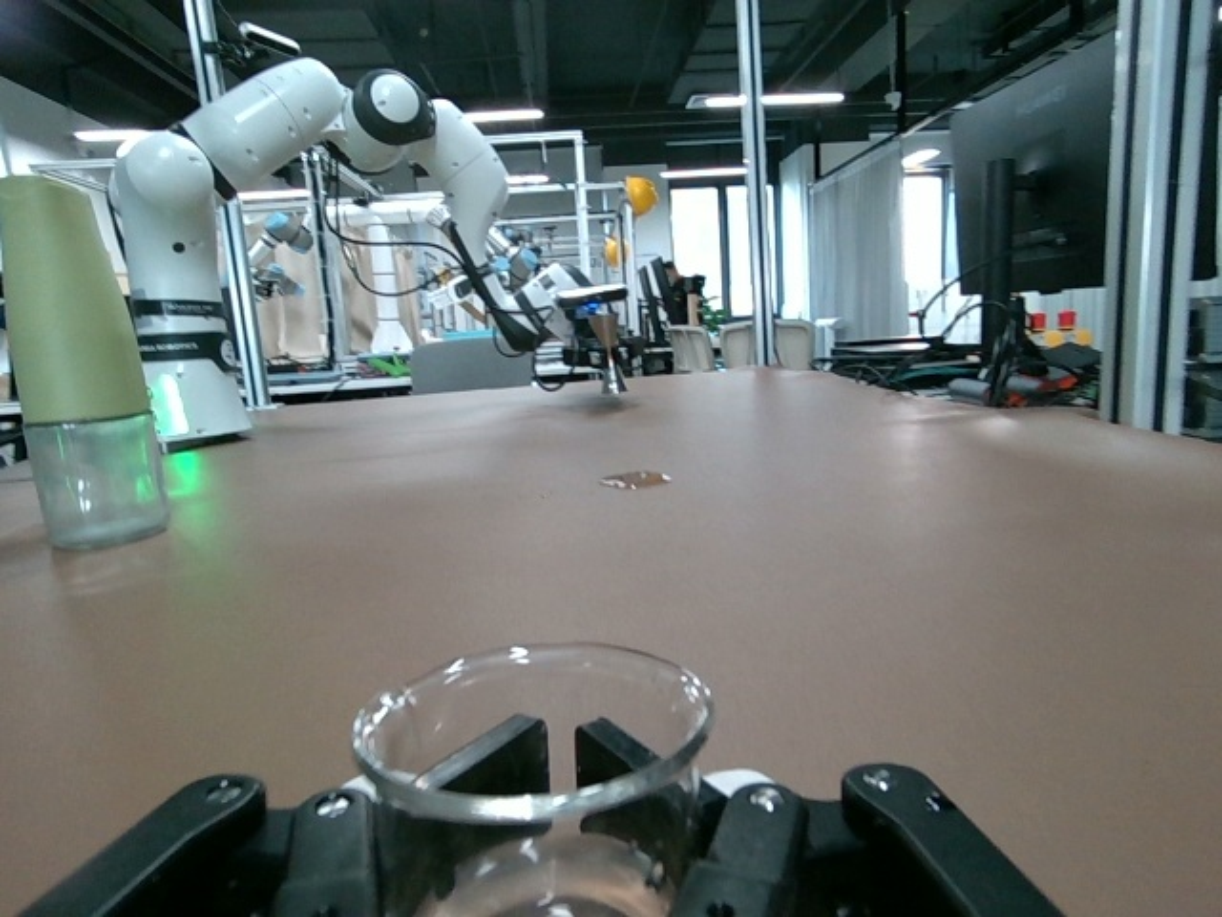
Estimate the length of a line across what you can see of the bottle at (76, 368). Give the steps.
Physical size ≈ 23.4 cm
Edges: (36, 177), (113, 543)
Size in the image = √((113 - 36)² + (543 - 177)²) = 374 px
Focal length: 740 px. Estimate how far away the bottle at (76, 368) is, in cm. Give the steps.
Distance = focal length × physical size / size in the image = 740 × 23.4 / 374 = 46.3 cm
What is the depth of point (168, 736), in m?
0.236
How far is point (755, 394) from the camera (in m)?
1.191
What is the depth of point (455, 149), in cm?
109.9
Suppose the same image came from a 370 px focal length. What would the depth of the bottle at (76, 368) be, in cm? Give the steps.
Distance = focal length × physical size / size in the image = 370 × 23.4 / 374 = 23.1 cm
